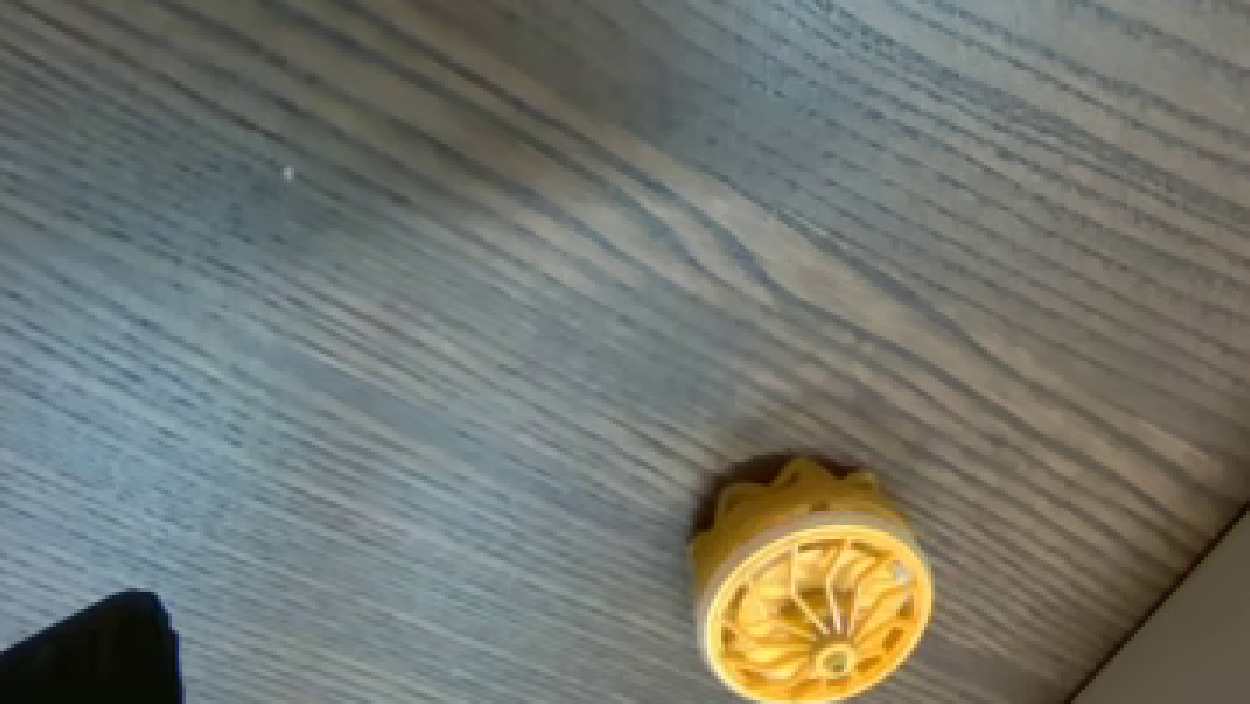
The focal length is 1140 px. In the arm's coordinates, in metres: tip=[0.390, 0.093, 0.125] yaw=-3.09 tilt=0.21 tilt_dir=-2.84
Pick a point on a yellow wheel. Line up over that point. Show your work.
Yellow wheel: pixel (810, 558)
Where the gripper would land: (596, 152)
Gap right in the image ≈ 0.039 m
Gap up in the image ≈ -0.082 m
Image right, in the arm's axes = (cos(yaw), sin(yaw)) = (cos(-3.09), sin(-3.09)) = (-0.999, -0.052)
Image up, in the arm's axes = (-sin(yaw), cos(yaw)) = (0.052, -0.999)
Move = gap right * image right + gap up * image up = 0.039 * (-0.999, -0.052) + (-0.082) * (0.052, -0.999) = (-0.043, 0.080) m
New position = tip + move = (0.390, 0.093) + (-0.043, 0.080) = (0.347, 0.173) m
Distance to move = sqrt((-0.043)^2 + 0.080^2) = 0.091 m
Lined up before the move (within 0.02 m)? 0.091 >= 0.02, so no
